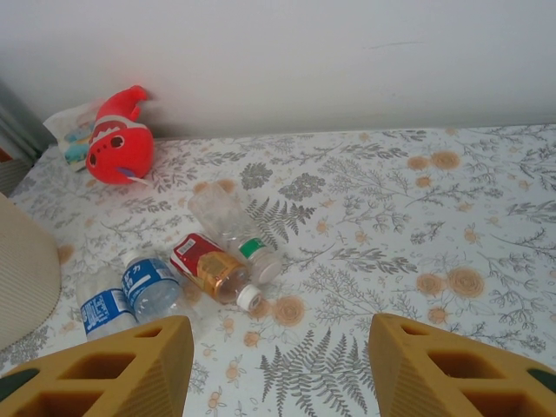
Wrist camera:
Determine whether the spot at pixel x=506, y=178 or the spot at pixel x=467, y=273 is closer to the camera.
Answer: The spot at pixel x=467, y=273
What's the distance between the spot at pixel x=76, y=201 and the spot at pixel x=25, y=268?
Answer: 0.221 m
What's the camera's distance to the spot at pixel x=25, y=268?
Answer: 0.458 m
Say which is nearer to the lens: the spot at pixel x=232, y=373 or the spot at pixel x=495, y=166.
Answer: The spot at pixel x=232, y=373
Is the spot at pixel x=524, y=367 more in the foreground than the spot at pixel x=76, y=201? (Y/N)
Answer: Y
